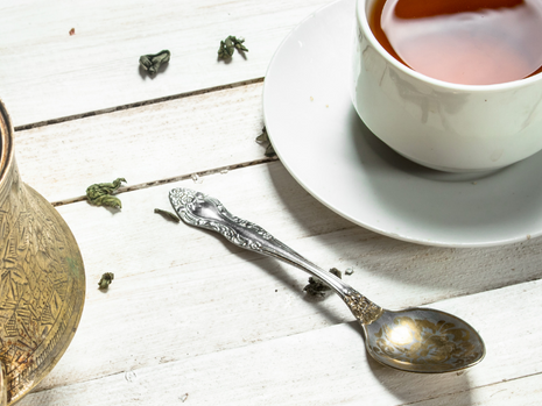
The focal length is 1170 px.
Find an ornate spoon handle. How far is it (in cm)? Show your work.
Location: (262, 243)
Opposite edges: (171, 192), (379, 313)
Size in pixels = √((379 - 171)² + (313 - 192)²) = 241 px
True size ≈ 9.8 cm
Distance = focal length × true size / size in pixels = 1170 × 9.8 / 241 = 47.6 cm
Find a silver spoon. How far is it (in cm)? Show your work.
Location: (378, 322)
Opposite edges: (170, 192), (469, 367)
Size in pixels = √((469 - 170)² + (367 - 192)²) = 346 px
True size ≈ 13.3 cm
Distance = focal length × true size / size in pixels = 1170 × 13.3 / 346 = 45.0 cm
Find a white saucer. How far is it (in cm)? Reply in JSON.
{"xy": [417, 189], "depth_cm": 46.4}
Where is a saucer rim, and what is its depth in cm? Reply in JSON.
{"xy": [457, 241], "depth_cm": 44.6}
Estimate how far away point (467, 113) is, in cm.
42.3
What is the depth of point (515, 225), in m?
0.448
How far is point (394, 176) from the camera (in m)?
0.468
